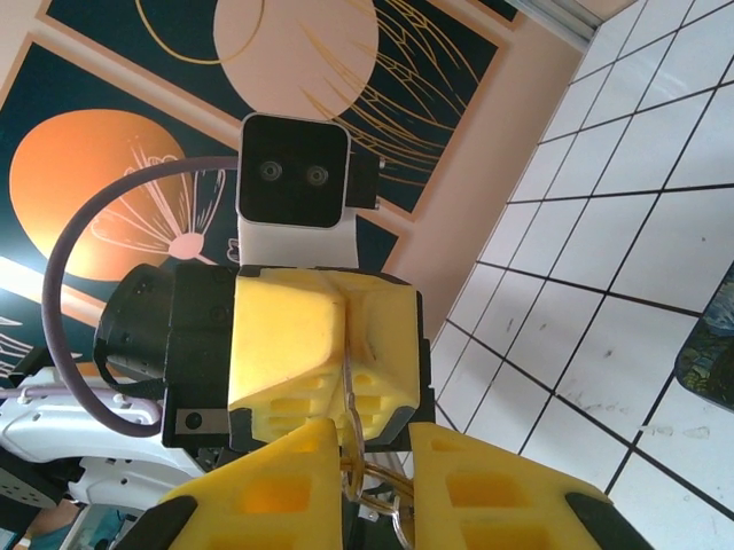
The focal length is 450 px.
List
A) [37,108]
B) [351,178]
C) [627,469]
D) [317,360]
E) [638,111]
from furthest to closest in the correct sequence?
[37,108] > [638,111] > [627,469] > [351,178] > [317,360]

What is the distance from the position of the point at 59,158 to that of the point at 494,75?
685mm

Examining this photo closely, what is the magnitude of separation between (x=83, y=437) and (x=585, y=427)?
374mm

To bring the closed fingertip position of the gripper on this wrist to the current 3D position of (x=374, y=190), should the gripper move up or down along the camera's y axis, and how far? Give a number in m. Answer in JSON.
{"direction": "up", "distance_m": 0.072}

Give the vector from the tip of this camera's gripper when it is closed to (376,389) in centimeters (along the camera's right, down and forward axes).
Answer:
(0.0, -0.8, 1.6)

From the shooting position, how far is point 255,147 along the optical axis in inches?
6.69

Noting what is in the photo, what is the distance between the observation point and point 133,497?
39.5 centimetres

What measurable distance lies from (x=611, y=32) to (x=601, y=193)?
1.018ft

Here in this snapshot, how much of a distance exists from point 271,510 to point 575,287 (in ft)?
1.413

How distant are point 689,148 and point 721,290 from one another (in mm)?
239

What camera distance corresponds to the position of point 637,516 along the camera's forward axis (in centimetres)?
27.9

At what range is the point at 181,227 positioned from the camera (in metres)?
0.698

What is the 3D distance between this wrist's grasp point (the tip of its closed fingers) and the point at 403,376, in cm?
2.2

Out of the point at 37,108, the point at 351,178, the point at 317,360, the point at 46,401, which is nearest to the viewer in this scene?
the point at 317,360

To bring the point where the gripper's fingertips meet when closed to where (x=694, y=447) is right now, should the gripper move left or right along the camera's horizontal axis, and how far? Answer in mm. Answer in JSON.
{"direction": "right", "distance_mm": 192}

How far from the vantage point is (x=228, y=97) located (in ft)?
2.253

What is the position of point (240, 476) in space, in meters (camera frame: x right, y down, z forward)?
(-0.020, 0.030, 0.070)

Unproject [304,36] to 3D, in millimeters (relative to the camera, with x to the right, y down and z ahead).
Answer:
(-96, -376, 694)

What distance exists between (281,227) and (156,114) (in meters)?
0.613

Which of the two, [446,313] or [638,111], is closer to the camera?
[638,111]

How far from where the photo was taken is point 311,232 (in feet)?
0.596

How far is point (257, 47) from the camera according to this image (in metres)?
0.685

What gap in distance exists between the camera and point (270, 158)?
6.79 inches

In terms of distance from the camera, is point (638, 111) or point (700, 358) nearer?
point (700, 358)

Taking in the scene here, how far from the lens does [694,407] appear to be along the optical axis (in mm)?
277

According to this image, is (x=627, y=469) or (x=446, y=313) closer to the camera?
(x=627, y=469)

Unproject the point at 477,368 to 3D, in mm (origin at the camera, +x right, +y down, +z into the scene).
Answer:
(134, 107, 546)
